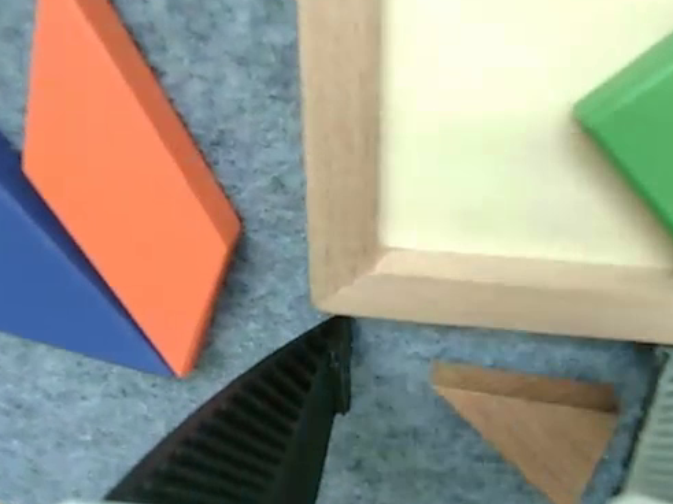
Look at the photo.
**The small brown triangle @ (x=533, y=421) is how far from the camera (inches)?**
It's 4.4 in away.

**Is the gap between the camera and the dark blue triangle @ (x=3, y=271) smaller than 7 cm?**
no

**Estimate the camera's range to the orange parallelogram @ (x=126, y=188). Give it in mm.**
Estimated at 98 mm.

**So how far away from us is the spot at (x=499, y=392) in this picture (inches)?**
Around 4.4 in.

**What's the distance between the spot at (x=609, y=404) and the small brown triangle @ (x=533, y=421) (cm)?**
It's about 1.4 cm.

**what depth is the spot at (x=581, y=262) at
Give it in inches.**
About 3.8 in.

